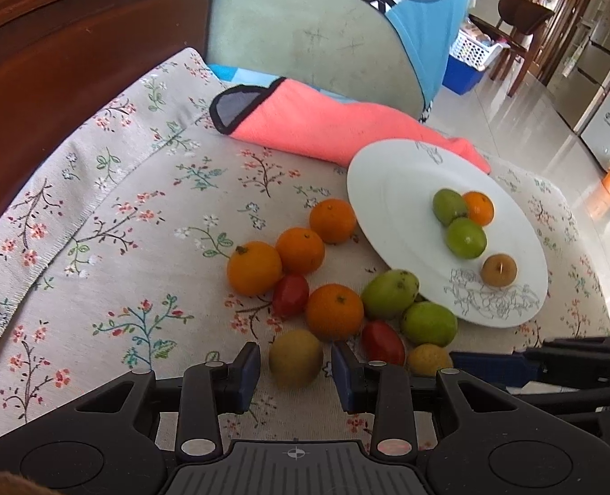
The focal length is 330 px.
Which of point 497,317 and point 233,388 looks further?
point 497,317

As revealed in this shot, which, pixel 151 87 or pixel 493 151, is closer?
pixel 151 87

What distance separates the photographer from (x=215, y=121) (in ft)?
1.004

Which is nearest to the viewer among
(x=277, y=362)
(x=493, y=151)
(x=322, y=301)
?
(x=277, y=362)

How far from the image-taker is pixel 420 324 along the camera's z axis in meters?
0.183

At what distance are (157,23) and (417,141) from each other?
0.977ft

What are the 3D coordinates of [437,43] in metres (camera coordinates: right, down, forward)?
(0.165, -0.256, 0.336)

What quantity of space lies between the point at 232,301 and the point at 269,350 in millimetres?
36

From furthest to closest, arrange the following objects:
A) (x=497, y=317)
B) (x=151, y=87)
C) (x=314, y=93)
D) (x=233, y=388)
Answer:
(x=314, y=93), (x=151, y=87), (x=497, y=317), (x=233, y=388)

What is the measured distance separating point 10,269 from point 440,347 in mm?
263

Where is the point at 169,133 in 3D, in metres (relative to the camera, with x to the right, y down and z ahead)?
(-0.121, -0.104, 0.273)

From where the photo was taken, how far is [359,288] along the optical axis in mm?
213

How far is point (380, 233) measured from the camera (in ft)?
0.755

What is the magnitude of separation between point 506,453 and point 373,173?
250 millimetres

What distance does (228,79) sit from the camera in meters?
0.374

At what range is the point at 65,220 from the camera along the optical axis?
18.5 cm

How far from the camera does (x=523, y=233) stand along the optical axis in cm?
28.4

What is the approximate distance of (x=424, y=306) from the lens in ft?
0.620

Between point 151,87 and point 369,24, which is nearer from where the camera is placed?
point 151,87

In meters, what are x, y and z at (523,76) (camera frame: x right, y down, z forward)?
(1.583, -1.275, 1.821)

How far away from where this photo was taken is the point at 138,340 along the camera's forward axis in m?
0.161

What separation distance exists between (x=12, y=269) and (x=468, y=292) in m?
0.305

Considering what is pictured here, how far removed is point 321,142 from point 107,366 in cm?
23.6
